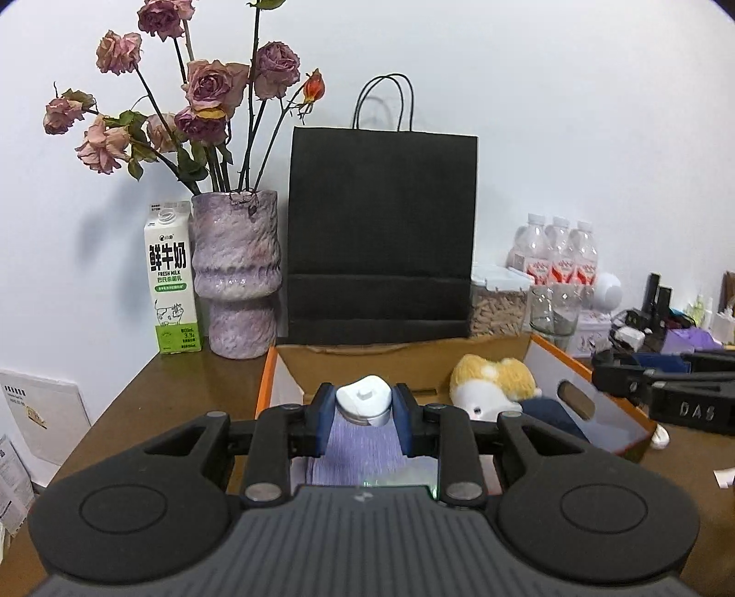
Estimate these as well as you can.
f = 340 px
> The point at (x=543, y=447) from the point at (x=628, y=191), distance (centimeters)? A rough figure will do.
Approx. 78 cm.
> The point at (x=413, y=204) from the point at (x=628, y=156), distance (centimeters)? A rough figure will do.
Approx. 56 cm.
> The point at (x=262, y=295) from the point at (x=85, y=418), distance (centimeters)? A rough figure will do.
Approx. 67 cm.
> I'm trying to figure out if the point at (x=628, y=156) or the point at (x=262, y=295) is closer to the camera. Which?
The point at (x=262, y=295).
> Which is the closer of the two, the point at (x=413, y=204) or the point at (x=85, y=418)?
The point at (x=413, y=204).
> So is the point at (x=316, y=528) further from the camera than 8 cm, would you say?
Nope.
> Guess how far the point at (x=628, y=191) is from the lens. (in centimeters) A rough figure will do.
Approx. 56 cm.
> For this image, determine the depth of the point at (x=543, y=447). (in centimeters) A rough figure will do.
Approx. 8 cm.
